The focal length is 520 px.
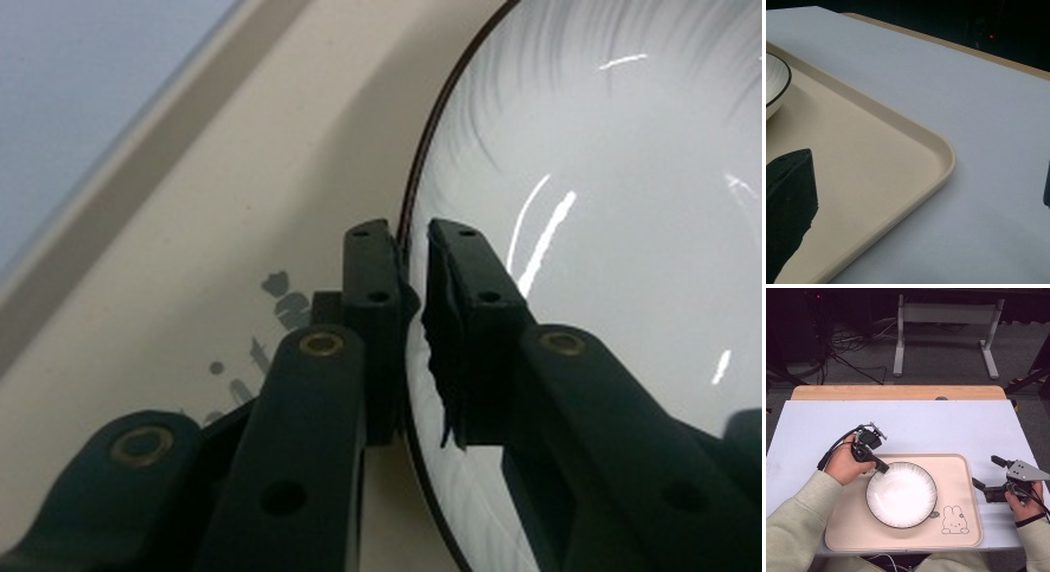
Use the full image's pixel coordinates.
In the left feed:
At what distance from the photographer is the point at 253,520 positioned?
4.9cm

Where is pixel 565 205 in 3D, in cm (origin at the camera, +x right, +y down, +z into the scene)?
(5.0, -2.2, 14.1)

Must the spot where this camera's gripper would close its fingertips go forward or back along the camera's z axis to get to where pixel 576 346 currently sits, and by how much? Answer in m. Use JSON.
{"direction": "back", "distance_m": 0.032}

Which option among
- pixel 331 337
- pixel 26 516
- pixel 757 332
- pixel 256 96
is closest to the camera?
pixel 331 337

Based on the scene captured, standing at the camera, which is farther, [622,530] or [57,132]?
[57,132]

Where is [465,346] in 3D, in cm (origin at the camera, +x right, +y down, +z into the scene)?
(1.3, 1.0, 8.2)

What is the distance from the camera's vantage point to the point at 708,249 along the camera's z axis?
0.530ft

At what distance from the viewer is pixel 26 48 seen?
0.357 ft

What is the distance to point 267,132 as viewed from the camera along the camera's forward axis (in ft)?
0.40

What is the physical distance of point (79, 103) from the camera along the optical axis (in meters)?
0.11

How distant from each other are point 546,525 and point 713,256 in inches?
5.14

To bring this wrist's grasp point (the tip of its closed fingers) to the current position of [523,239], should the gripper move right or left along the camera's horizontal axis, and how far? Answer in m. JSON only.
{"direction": "right", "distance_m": 0.034}

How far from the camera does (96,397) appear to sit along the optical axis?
0.349 feet

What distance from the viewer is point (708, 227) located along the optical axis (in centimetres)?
16.2

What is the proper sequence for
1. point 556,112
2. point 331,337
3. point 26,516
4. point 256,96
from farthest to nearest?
1. point 556,112
2. point 256,96
3. point 26,516
4. point 331,337

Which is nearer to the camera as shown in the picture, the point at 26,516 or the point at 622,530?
the point at 622,530

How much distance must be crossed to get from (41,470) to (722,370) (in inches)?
7.28

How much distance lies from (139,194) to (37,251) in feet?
0.07

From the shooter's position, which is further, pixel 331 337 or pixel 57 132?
pixel 57 132

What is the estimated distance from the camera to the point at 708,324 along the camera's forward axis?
0.524ft

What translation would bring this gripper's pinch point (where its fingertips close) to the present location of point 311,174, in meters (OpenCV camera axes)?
(-0.020, -0.022, 0.018)

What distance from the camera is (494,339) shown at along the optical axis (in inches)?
3.21

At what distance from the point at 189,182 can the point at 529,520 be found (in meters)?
0.10

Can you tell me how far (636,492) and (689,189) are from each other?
138 mm

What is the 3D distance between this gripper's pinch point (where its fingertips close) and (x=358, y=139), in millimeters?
41

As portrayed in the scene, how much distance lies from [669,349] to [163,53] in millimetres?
158

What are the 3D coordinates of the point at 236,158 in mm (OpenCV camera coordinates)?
(-34, -30, 120)
